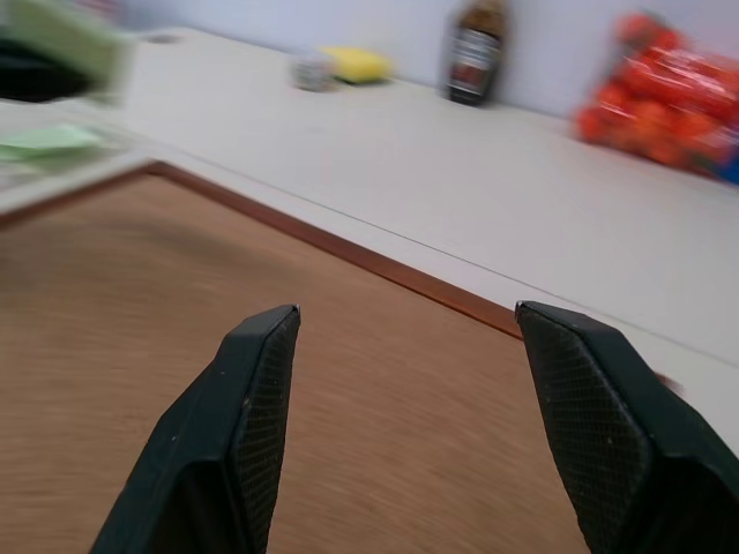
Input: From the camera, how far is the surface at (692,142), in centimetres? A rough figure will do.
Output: 45cm
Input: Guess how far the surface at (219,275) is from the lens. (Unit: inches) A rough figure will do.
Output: 10in
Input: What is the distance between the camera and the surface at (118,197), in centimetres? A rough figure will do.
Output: 33cm
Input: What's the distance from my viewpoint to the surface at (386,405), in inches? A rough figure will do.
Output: 8in
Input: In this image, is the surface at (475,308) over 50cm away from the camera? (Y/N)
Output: N
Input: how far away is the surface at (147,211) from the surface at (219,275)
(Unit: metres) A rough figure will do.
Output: 0.10m
